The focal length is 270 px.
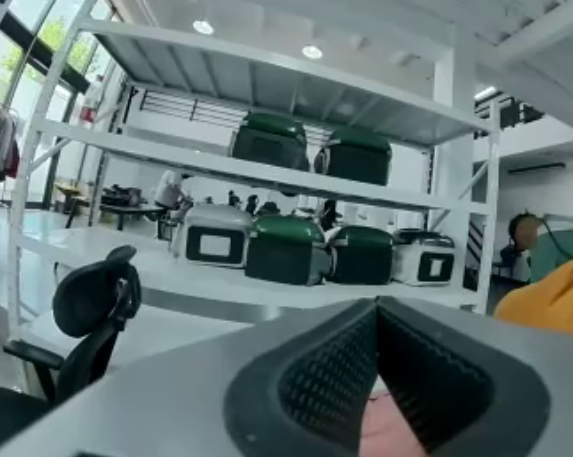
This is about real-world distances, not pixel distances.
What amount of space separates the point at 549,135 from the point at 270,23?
5.360 metres

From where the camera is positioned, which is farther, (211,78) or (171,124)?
(171,124)

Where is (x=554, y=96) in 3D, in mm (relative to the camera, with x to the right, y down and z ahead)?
(2387, -1101, 1425)

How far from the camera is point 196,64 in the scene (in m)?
1.047

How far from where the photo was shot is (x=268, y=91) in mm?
1176

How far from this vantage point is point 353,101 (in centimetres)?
106.9

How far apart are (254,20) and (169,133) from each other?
317.8 centimetres

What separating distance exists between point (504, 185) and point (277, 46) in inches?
210.79

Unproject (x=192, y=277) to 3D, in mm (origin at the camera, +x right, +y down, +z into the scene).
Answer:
(-322, 170, 965)

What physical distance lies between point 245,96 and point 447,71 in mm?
1336

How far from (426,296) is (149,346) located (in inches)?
44.90

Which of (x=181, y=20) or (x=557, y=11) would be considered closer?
(x=557, y=11)

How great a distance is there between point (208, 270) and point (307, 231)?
0.410m

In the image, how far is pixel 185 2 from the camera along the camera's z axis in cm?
403.5

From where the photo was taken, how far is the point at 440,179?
1432 mm

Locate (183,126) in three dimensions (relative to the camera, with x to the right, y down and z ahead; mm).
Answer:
(-2460, -2213, 5992)

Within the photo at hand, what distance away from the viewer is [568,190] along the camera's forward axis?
2581mm

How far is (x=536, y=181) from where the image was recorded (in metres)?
3.137

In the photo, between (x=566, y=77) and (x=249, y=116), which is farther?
(x=566, y=77)

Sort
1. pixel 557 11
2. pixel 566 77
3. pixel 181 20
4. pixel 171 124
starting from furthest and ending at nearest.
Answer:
pixel 171 124
pixel 181 20
pixel 566 77
pixel 557 11

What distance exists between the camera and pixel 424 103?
2.987 ft

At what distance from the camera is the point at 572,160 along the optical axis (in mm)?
2460

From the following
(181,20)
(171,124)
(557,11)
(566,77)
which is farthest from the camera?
(171,124)
